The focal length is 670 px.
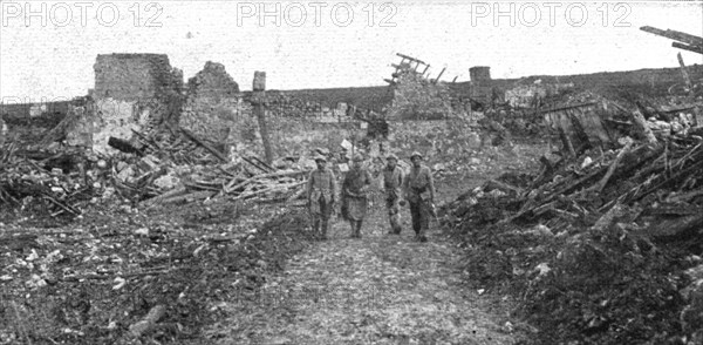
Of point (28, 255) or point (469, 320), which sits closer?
point (469, 320)

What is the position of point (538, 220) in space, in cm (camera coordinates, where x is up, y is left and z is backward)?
(-63, -249, -895)

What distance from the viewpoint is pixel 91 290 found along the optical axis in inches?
292

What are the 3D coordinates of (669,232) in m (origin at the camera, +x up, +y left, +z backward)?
(-0.53, -2.79, -5.88)

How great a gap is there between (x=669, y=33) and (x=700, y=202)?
3.70 metres

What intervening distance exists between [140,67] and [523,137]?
476 inches

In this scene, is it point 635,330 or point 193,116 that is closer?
point 635,330

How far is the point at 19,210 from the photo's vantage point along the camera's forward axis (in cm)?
1252

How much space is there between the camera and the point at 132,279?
7910mm

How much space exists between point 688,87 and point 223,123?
15087 mm

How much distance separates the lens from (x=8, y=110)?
24078mm

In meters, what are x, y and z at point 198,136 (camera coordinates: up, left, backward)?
(1.07, 4.56, -19.98)

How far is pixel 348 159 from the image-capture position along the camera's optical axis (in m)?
19.6

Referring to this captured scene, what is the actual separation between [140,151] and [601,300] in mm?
15939

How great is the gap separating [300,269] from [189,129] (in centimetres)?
1323

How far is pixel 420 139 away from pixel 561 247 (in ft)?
43.8

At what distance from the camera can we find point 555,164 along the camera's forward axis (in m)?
11.8

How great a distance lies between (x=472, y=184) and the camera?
1750 centimetres

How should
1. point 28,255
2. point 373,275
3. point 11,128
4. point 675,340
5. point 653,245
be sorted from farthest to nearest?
point 11,128 → point 28,255 → point 373,275 → point 653,245 → point 675,340

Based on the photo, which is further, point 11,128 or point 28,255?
point 11,128

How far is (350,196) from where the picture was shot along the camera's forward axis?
398 inches

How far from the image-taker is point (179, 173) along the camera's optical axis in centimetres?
1703

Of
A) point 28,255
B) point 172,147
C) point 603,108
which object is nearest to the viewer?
point 28,255
